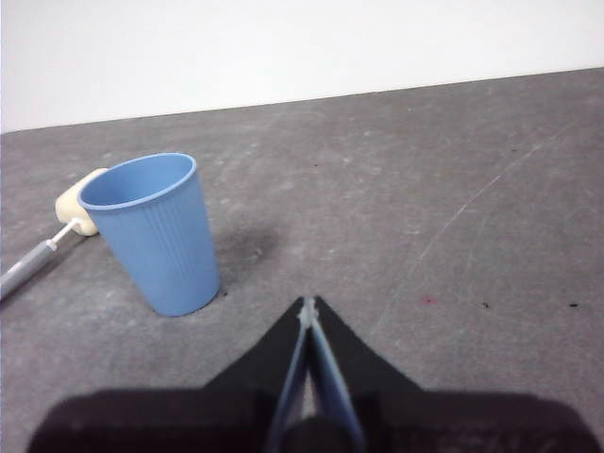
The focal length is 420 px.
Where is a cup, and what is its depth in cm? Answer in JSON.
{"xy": [161, 231], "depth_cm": 27.7}
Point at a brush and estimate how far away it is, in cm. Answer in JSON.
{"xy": [52, 245], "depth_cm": 41.8}
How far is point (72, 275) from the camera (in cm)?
40.5
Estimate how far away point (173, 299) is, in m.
0.317
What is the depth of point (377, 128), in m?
0.593
